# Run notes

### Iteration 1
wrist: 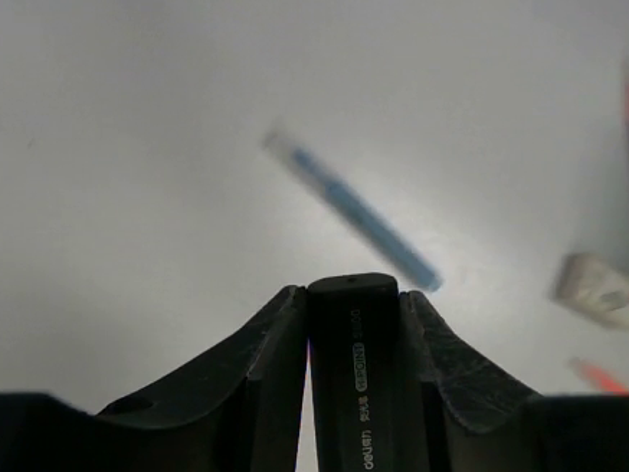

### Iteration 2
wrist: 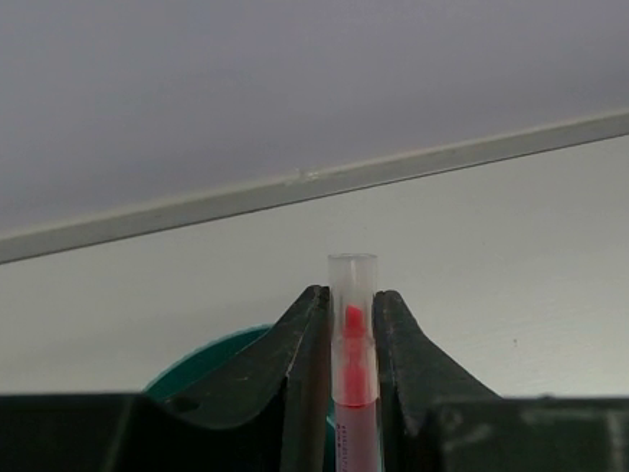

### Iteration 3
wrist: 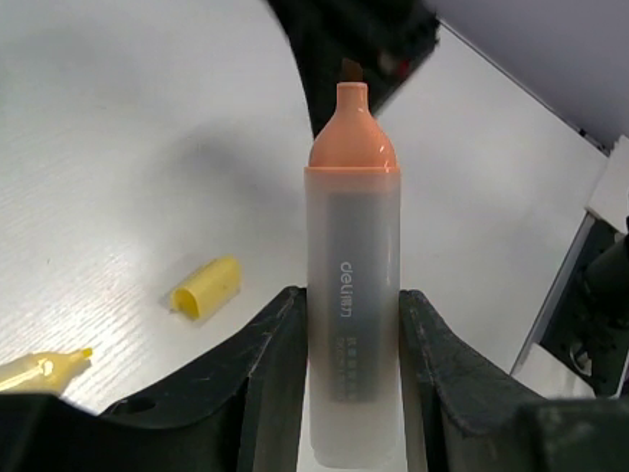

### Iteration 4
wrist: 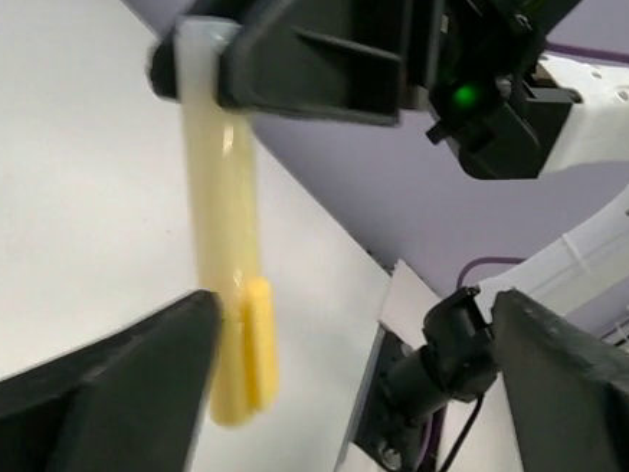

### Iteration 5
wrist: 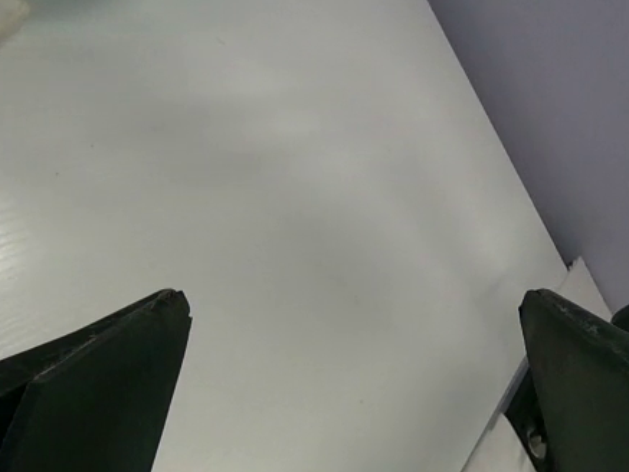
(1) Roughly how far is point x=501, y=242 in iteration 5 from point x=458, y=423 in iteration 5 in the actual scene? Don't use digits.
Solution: Ten inches
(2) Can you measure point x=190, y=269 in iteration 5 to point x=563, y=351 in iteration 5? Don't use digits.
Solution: Nine inches
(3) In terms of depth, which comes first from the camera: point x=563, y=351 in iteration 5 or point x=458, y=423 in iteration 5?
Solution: Point x=563, y=351 in iteration 5
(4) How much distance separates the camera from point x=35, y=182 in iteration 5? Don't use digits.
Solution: Ten inches
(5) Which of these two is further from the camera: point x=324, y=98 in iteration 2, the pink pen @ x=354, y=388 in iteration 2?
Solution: Point x=324, y=98 in iteration 2
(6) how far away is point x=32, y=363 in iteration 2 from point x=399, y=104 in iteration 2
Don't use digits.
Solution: Twelve inches
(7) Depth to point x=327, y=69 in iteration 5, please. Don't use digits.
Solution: Nineteen inches
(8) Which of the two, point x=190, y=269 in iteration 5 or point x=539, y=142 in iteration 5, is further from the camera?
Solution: Point x=539, y=142 in iteration 5
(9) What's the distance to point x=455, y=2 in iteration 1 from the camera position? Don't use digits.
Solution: Thirteen inches
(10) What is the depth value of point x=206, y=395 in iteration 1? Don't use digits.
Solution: Three inches
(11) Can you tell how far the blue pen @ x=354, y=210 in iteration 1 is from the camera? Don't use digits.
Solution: Twelve inches
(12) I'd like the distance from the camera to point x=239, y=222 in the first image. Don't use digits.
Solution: Eleven inches
